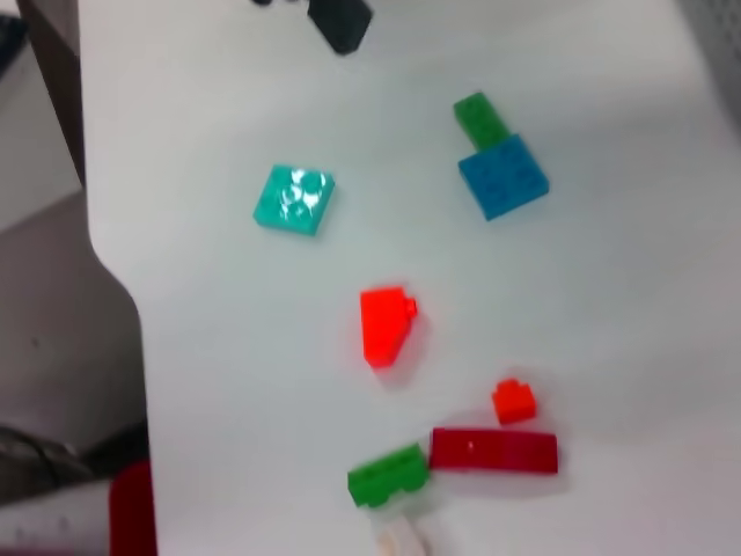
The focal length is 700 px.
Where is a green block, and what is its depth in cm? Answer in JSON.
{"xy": [477, 116], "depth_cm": 33.7}
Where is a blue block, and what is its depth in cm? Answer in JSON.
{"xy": [503, 174], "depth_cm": 31.8}
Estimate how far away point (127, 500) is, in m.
0.73
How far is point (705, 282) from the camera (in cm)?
28.8
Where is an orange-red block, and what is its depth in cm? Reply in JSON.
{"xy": [387, 309], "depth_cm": 29.8}
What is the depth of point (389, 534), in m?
0.26
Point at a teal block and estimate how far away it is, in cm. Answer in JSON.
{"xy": [296, 194], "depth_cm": 33.8}
